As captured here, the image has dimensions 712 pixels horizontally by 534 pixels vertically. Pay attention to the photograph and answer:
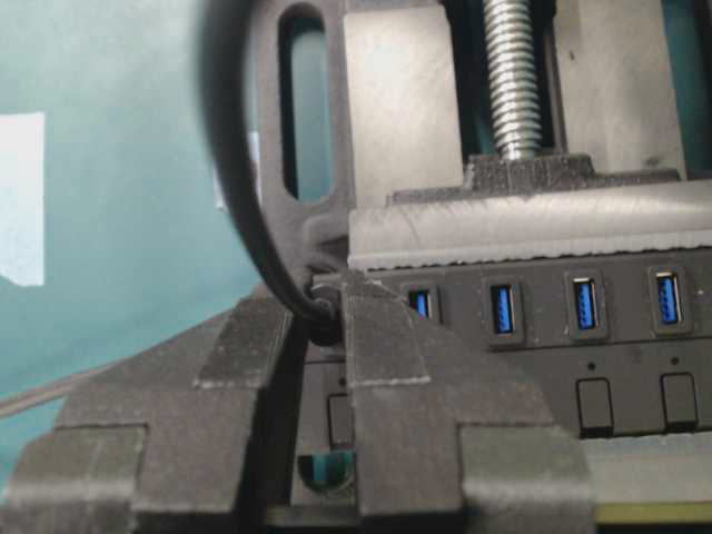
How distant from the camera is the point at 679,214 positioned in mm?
187

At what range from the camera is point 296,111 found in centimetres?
25.5

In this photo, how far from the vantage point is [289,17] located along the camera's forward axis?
0.26 meters

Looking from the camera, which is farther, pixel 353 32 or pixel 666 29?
pixel 666 29

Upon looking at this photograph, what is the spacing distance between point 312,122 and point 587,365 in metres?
0.13

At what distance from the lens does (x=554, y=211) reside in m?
0.19

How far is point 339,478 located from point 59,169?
0.14m

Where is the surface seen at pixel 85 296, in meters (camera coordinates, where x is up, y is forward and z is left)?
(-0.007, 0.249, 0.092)

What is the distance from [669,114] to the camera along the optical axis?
0.713 ft

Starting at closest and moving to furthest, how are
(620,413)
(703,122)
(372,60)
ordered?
(620,413)
(372,60)
(703,122)

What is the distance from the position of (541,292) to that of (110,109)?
166 mm

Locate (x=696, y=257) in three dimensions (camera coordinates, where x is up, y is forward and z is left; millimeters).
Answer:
(5, 185, -88)

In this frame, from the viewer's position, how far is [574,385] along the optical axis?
0.595 ft

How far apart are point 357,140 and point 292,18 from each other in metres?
0.07

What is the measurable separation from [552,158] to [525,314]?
0.149ft

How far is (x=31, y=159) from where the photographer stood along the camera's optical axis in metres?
0.26

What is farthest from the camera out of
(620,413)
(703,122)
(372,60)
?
(703,122)

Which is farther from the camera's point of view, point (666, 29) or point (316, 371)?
point (666, 29)

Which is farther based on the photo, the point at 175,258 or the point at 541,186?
the point at 175,258

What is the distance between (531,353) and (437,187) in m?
0.06

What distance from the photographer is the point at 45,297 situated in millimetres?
249

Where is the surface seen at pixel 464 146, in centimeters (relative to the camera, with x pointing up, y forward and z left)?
(4.5, 24.7, -3.8)

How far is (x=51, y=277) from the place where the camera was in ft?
0.82
